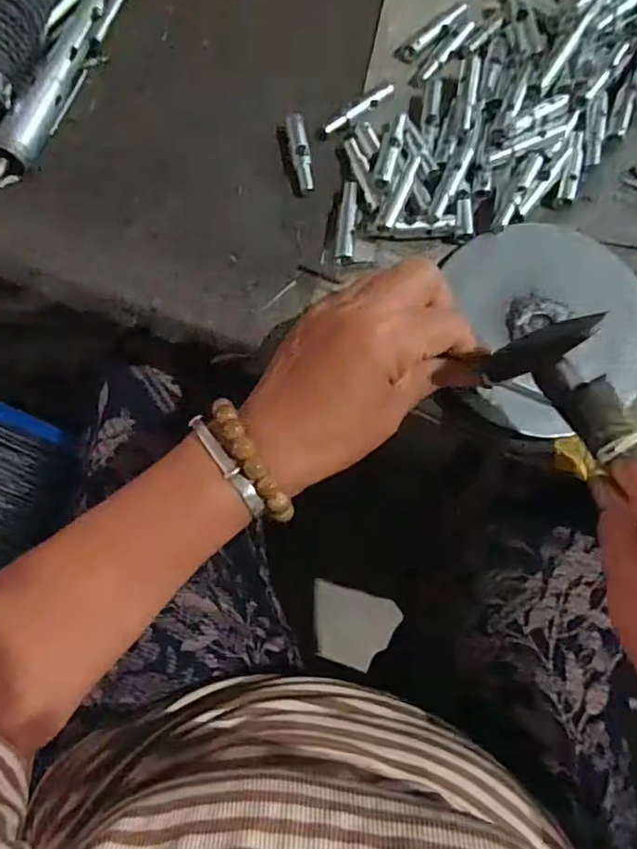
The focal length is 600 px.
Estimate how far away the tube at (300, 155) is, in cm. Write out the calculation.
Edges: (292, 113), (306, 195)
Real size ~ 5.1 cm
Size in the image = sqrt((306 - 292)**2 + (195 - 113)**2) = 83 px
Depth = focal length * real size / size in the image = 600 * 5.1 / 83 = 36.9 cm
